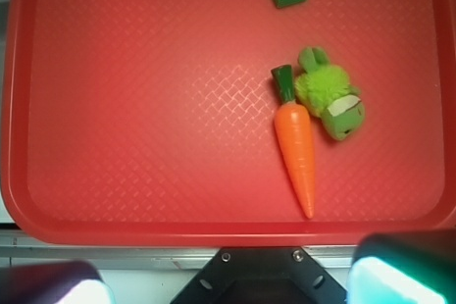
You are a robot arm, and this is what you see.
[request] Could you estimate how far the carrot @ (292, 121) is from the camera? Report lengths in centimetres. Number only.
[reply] 26.2
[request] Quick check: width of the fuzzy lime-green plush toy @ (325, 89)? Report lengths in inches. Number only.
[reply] 1.6
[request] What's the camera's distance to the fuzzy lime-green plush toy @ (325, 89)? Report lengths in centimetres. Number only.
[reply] 25.5
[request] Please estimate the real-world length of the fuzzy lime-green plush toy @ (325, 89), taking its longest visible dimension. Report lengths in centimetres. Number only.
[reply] 7.5
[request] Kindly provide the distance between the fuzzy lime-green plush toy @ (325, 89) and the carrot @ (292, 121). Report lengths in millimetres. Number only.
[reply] 35
